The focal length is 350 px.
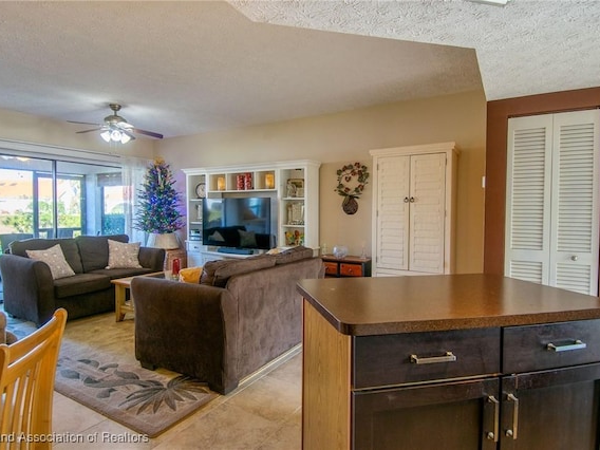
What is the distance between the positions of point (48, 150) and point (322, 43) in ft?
15.2

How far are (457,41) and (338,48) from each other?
1306mm

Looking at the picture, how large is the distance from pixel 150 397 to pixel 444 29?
9.28ft

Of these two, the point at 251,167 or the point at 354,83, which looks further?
the point at 251,167

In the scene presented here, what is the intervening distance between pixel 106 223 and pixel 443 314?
6424mm

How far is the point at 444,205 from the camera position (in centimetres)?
387

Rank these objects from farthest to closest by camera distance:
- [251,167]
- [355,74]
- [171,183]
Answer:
1. [171,183]
2. [251,167]
3. [355,74]

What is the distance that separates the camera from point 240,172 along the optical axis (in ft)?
17.8

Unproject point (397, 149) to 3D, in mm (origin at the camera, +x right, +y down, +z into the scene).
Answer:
(1122, -868, 4053)

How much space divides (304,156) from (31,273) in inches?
143

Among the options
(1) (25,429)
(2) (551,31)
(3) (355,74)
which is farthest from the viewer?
(3) (355,74)

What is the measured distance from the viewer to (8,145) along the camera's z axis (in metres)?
4.80

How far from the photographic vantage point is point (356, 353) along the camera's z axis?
108 cm

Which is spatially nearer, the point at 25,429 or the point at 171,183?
the point at 25,429

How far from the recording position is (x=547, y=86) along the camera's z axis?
260cm

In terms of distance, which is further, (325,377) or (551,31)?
(551,31)

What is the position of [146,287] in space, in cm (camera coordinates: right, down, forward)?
(-118, 48, 269)

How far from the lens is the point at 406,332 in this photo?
3.62 ft

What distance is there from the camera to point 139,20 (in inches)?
99.4

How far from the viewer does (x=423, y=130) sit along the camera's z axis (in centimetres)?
432

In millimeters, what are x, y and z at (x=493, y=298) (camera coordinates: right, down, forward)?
(780, 296, 1425)

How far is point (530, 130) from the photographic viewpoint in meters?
2.83

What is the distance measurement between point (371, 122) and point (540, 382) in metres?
3.93
